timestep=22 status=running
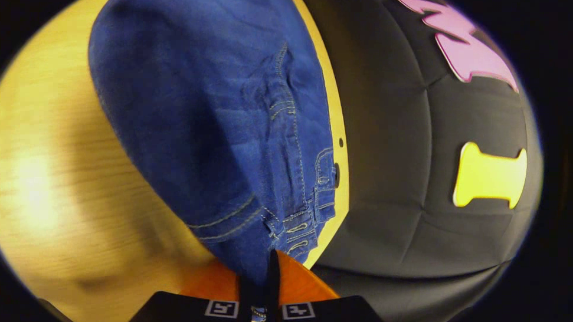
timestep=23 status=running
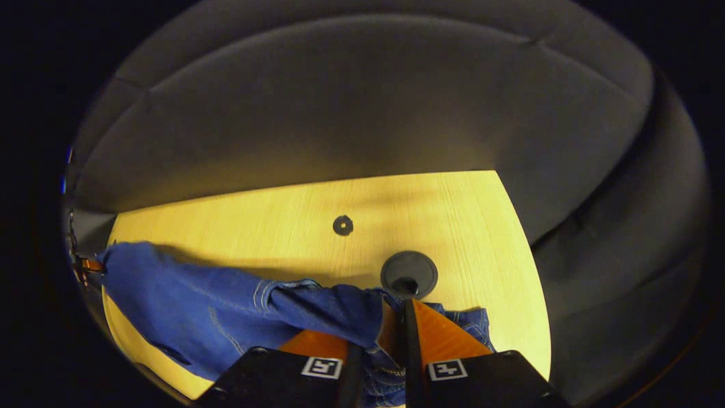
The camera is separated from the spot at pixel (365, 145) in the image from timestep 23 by 9 inches.
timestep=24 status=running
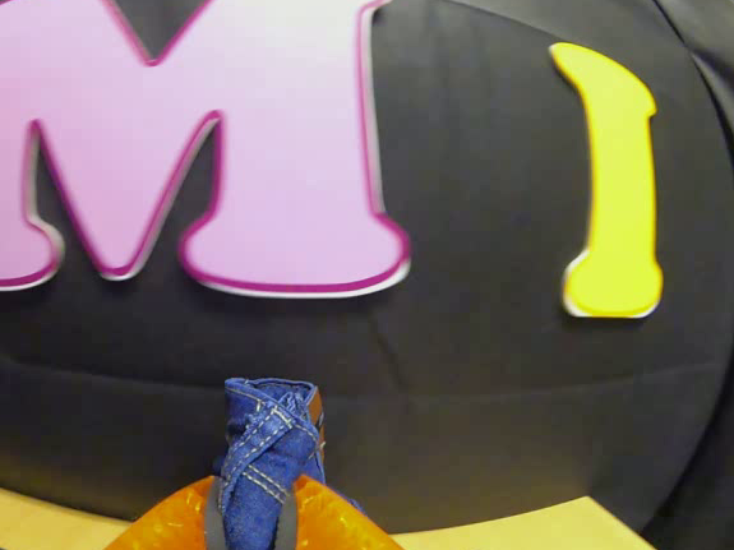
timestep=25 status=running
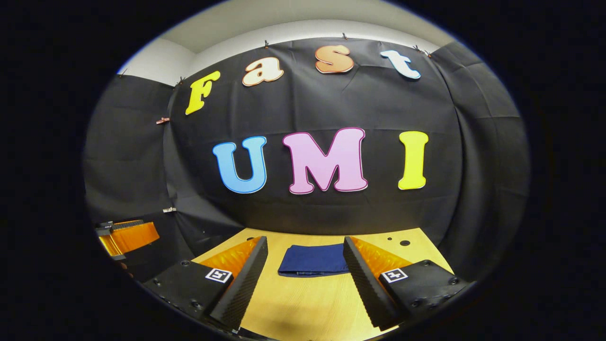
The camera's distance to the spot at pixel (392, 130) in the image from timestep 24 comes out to 13 inches.
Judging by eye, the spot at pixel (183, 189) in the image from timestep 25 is 33 inches from the camera.
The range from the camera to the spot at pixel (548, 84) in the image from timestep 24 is 14 inches.
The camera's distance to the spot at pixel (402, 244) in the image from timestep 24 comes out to 14 inches.
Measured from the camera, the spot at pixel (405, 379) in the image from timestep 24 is 15 inches away.
